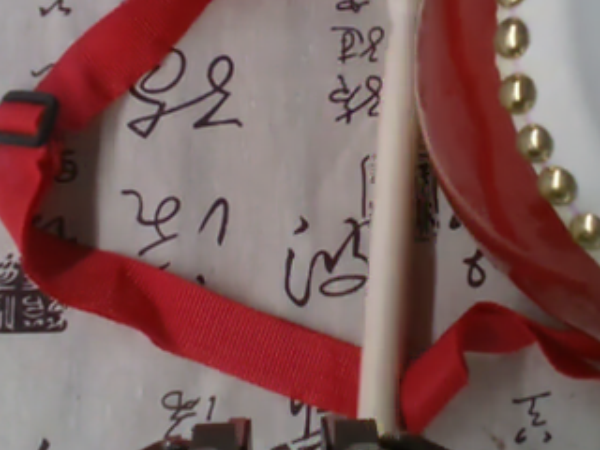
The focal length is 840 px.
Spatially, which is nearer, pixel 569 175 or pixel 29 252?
pixel 569 175

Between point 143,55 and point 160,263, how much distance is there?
7.5cm

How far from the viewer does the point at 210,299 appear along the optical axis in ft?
0.980

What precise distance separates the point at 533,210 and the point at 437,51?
5.7 centimetres

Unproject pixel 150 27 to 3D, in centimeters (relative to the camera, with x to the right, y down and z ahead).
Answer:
(-5.3, -7.1, 30.1)

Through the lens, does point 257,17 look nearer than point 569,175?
No

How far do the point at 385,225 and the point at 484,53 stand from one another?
9.8 centimetres

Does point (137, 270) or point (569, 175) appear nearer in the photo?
point (569, 175)

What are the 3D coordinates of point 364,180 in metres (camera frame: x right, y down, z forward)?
(0.023, -0.016, 0.305)

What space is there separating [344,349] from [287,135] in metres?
0.079

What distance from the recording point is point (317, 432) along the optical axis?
11.83 inches

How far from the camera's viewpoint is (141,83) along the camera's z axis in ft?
1.002

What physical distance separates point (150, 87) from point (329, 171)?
0.234 feet

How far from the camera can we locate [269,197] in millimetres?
304

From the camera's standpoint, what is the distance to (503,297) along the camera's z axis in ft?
0.999

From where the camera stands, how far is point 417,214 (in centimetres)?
30.5

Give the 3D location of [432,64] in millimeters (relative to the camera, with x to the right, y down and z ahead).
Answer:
(38, -47, 245)

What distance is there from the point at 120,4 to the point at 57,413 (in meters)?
0.145

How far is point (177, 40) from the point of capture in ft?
1.004

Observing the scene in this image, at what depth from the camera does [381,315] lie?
293 mm

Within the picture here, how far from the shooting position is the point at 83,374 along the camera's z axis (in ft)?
0.984
